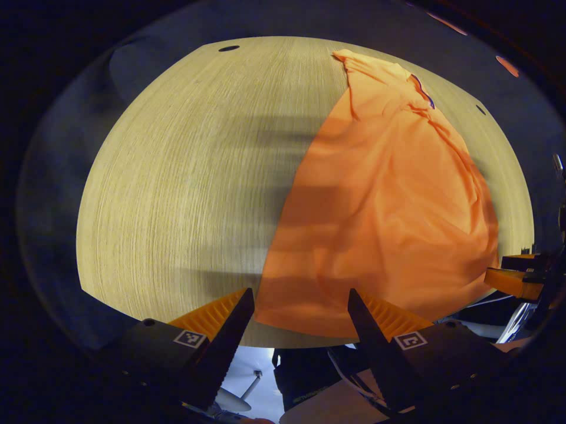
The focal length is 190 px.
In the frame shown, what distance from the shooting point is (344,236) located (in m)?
0.175

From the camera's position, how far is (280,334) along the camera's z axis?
16.2 centimetres

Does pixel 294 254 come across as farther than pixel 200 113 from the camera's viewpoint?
No

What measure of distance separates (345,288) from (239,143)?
8.33 inches

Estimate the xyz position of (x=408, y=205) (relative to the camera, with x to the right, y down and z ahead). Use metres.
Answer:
(0.142, -0.009, 0.180)

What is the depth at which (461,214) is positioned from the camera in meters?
0.175

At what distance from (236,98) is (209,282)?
10.71 inches

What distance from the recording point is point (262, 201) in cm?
18.5

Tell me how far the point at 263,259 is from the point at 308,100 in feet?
0.779

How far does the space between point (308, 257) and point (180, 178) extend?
0.169 m

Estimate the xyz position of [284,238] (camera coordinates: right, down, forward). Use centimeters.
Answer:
(0.1, 2.8, 17.7)

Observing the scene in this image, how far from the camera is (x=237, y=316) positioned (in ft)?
0.355

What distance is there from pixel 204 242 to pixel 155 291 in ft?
0.321

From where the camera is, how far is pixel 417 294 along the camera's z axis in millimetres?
158

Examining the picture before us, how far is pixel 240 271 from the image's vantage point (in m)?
0.170

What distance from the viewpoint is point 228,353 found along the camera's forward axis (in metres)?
0.077

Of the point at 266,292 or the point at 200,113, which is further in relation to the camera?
the point at 200,113

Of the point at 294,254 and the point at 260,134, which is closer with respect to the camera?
the point at 294,254

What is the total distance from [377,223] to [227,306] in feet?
0.538

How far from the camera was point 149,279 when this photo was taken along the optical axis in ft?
0.543

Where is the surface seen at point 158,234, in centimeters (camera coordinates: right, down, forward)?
(-14.0, 2.7, 17.6)
